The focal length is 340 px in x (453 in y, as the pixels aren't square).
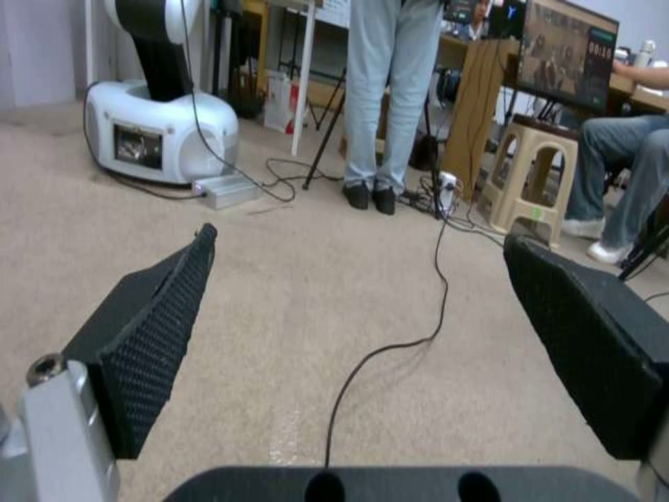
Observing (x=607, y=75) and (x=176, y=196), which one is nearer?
(x=176, y=196)

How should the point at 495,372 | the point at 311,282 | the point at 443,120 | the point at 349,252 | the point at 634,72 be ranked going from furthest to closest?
the point at 443,120 → the point at 634,72 → the point at 349,252 → the point at 311,282 → the point at 495,372

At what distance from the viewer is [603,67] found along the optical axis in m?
1.73

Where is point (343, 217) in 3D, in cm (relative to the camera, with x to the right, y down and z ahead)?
(3.2, -10.7, 146.8)

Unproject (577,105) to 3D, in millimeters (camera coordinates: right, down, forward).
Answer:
(1227, -555, 1719)

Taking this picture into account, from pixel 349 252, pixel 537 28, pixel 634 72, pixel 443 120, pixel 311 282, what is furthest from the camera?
pixel 443 120

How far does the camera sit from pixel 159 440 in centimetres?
51.6

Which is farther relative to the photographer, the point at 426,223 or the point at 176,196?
the point at 426,223

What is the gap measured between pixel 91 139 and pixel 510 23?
2.53 meters

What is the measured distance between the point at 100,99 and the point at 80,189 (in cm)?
26.3

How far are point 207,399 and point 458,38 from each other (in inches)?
102.94

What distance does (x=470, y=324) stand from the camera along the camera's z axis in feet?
3.23

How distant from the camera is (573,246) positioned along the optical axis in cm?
188.8

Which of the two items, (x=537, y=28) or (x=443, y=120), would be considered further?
(x=443, y=120)

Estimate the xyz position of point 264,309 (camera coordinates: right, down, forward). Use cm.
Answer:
(-17.5, 10.7, 83.8)

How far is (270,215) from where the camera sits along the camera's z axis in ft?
4.29

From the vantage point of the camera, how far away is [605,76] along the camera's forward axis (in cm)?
174.2

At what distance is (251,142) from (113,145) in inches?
39.71

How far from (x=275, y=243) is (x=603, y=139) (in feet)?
6.16

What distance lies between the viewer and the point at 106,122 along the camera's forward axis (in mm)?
1197

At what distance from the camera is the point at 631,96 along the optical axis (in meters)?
2.00

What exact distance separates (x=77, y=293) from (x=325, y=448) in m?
0.60

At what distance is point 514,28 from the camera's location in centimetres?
230.4
